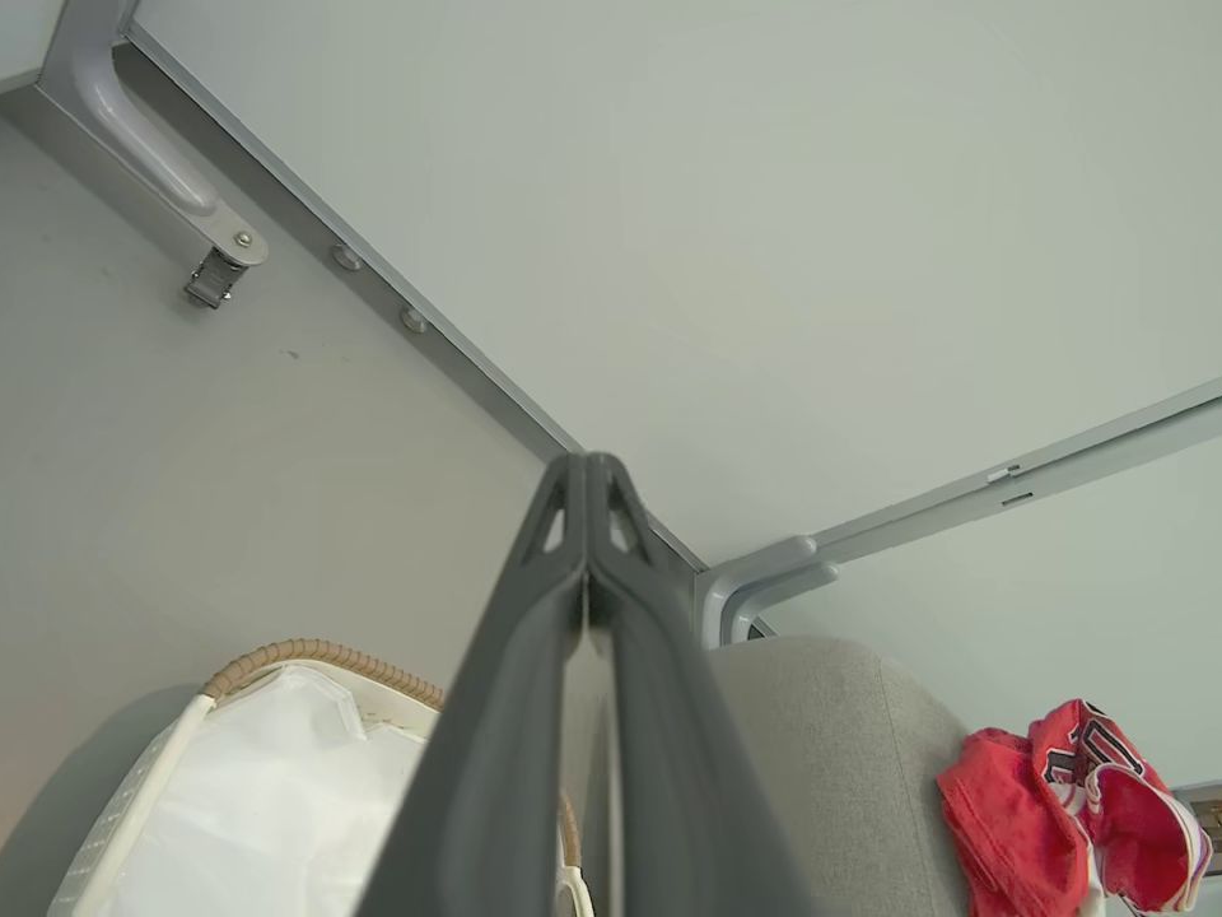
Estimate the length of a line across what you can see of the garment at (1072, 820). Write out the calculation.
Real span ≈ 17.0 cm
Edges: (957, 852), (1168, 795)
Span in the image = √((1168 − 957)² + (852 − 795)²) = 219 px
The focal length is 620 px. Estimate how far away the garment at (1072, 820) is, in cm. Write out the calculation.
Distance = focal length × real span / span in the image = 620 × 17.0 / 219 = 48.1 cm
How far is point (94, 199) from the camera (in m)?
0.553
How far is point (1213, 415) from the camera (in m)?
0.634
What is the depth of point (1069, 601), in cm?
84.9
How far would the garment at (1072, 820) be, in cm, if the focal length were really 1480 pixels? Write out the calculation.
Distance = focal length × real span / span in the image = 1480 × 17.0 / 219 = 114.9 cm
